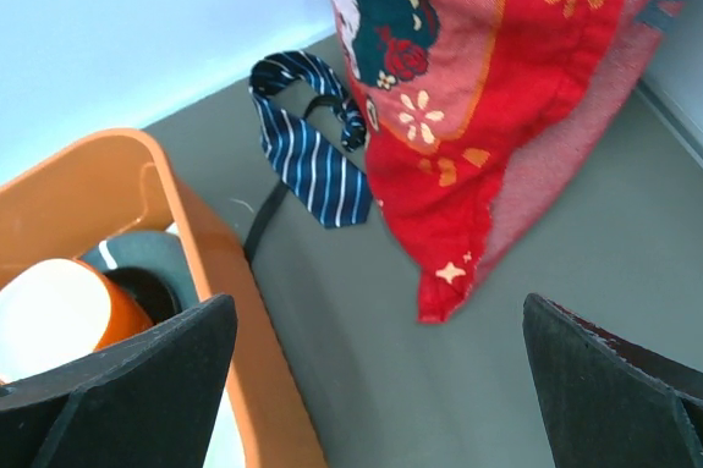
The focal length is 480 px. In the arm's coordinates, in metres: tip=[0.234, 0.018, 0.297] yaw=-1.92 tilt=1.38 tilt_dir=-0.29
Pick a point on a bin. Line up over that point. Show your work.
Bin: at (263, 407)
Going straight down, the gripper lands at: (479, 424)
Offset right in the image ≈ -0.123 m
Offset up in the image ≈ -0.003 m
Image right, in the arm's axes = (cos(yaw), sin(yaw)) = (cos(-1.92), sin(-1.92)) = (-0.342, -0.940)
Image up, in the arm's axes = (-sin(yaw), cos(yaw)) = (0.940, -0.342)
Move = offset right · image right + offset up · image up = -0.123 · (-0.342, -0.940) + (-0.003) · (0.940, -0.342) = (0.039, 0.117) m
Goal = tip + move = (0.234, 0.018) + (0.039, 0.117) = (0.273, 0.135) m
Distance to move = √(0.039² + 0.117²) = 0.123 m
Lined up already (within 0.02 m)? 0.123 ≥ 0.02, so no
